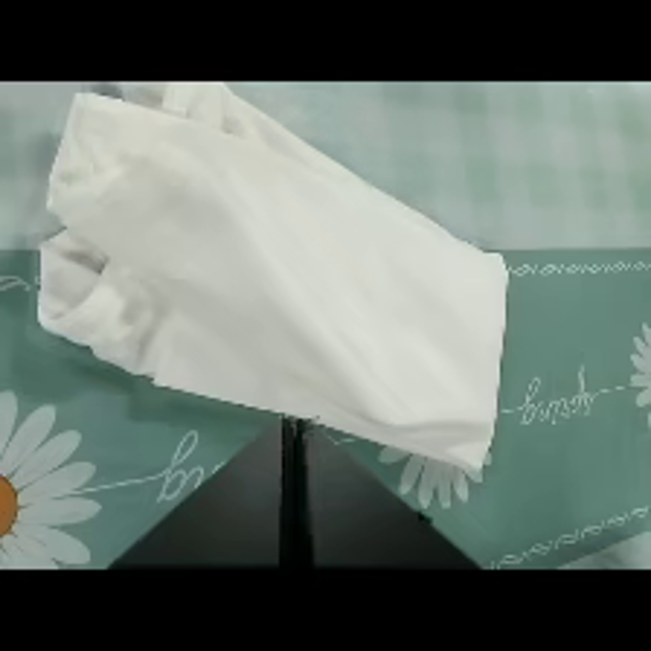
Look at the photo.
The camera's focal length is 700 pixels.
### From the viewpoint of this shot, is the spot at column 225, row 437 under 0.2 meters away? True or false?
false

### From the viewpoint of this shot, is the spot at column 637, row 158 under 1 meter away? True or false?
true

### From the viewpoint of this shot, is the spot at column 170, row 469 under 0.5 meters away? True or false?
true

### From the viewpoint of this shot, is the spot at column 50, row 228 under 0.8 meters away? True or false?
true

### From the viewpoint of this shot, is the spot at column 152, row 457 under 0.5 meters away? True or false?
true

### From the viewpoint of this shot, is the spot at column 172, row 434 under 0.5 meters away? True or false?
true

